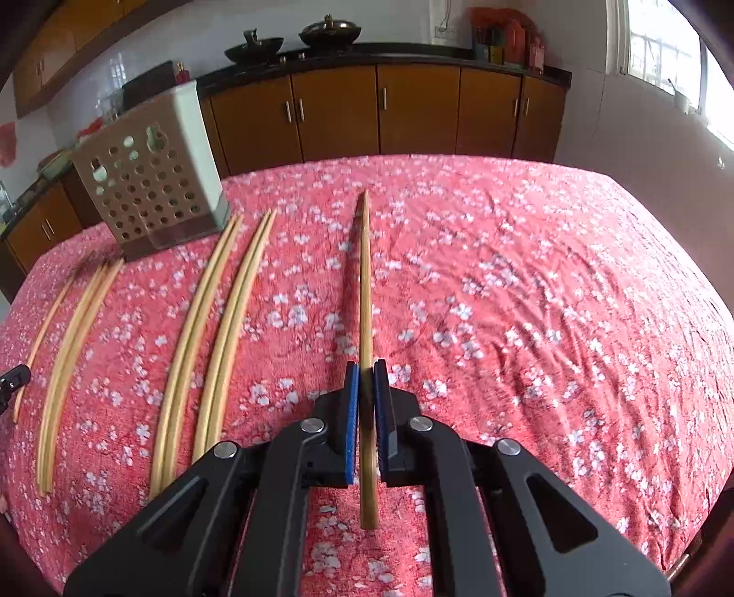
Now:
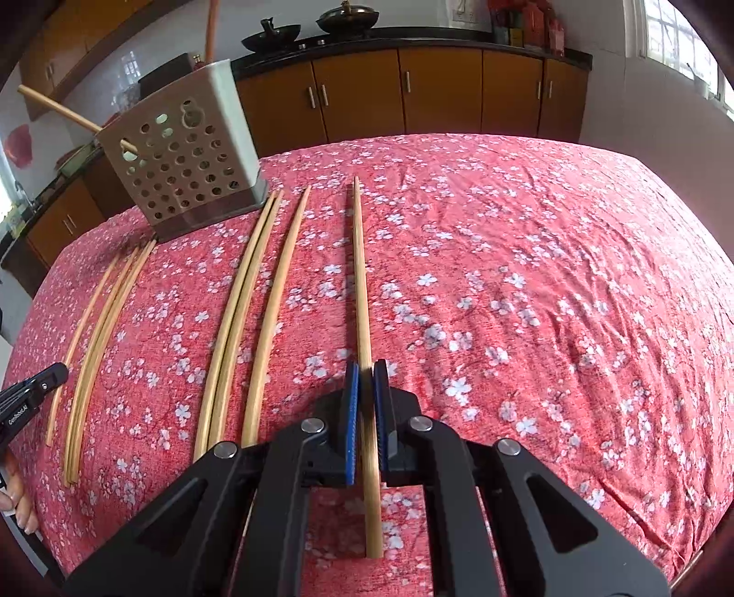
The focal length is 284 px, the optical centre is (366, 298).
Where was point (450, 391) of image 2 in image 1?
hidden
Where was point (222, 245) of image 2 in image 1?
[183, 269]
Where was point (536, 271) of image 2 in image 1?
[484, 301]
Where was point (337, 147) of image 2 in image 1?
[301, 169]
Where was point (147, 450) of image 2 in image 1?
[113, 465]
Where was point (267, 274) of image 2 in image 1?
[221, 302]
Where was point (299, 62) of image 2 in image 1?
[278, 75]
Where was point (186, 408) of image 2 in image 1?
[146, 427]
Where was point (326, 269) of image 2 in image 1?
[275, 298]
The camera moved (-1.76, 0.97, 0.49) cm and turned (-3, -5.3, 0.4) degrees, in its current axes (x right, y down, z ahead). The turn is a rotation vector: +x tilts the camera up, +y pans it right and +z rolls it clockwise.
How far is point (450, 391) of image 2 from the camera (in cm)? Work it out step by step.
In image 1: hidden, so can't triangulate
Estimated depth ≈ 12.1 cm
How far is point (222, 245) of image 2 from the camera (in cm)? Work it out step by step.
In image 1: (183, 269)
Lens distortion: too large to triangulate
Estimated depth ≈ 21.4 cm
